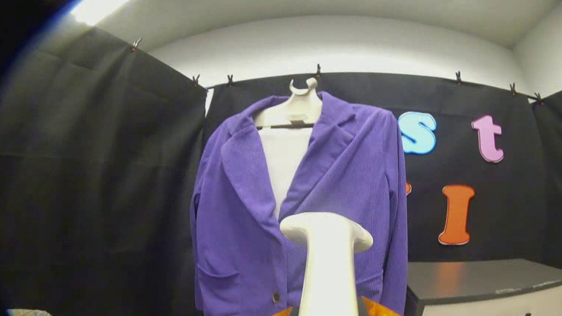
[request] What is the true 3D distance from pixel (x=242, y=57) to the purple jacket at (x=323, y=185)?
[reply] It comes to 205.6 cm.
[request] Pixel (x=407, y=89) nearer to the lens than the purple jacket at (x=323, y=185)?
[reply] no
[request] Given 8.2 cm, is pixel (x=319, y=245) nearer the camera than that?
[reply] no
